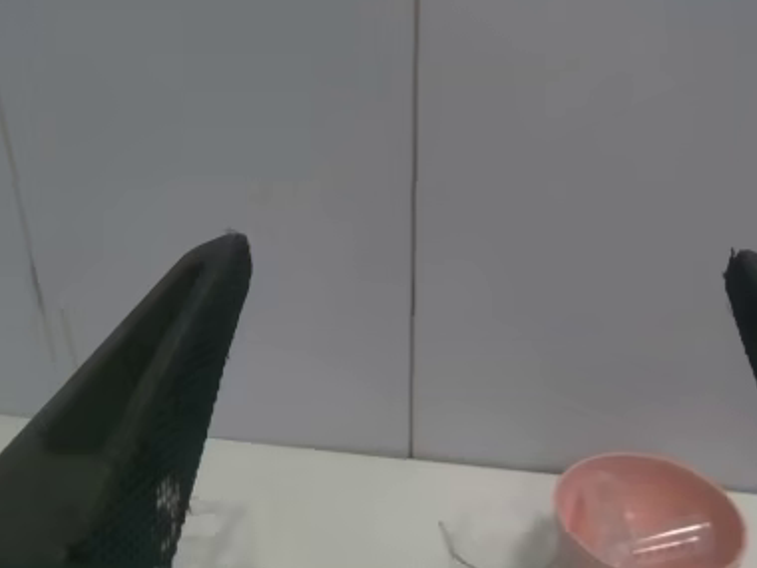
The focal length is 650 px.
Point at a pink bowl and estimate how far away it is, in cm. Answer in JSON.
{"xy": [670, 495], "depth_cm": 56.8}
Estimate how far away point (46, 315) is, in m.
0.69
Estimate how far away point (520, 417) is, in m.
0.66
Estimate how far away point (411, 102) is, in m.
0.55
